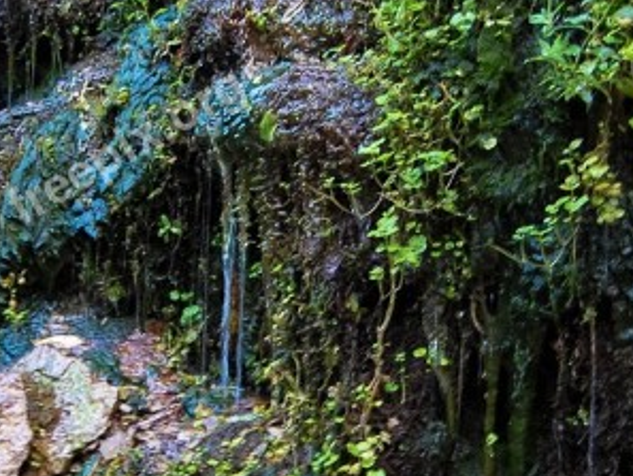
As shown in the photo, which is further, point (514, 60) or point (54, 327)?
point (54, 327)

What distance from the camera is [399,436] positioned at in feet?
14.4

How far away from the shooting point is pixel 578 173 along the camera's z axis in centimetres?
406

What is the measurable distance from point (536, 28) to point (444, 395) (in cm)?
131

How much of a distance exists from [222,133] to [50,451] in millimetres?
1464

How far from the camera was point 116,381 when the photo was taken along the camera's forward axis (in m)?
5.06

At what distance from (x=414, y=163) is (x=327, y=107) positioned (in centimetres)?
50

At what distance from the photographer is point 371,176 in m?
4.50

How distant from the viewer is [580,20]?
4.05 m

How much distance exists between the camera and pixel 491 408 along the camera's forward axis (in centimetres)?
429

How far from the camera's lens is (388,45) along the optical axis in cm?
461

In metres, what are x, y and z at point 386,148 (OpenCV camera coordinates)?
(0.25, -0.32, 4.46)

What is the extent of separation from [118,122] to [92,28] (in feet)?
2.71

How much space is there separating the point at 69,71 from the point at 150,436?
7.12 feet

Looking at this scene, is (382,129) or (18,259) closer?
(382,129)

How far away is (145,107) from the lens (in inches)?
215

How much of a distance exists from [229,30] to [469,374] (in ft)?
6.25

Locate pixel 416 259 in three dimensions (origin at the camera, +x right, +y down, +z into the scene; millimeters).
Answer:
(342, 73, 4304)

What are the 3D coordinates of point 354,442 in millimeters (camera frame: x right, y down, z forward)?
(131, 724, 4378)

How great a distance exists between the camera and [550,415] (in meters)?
4.25

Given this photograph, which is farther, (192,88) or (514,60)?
(192,88)
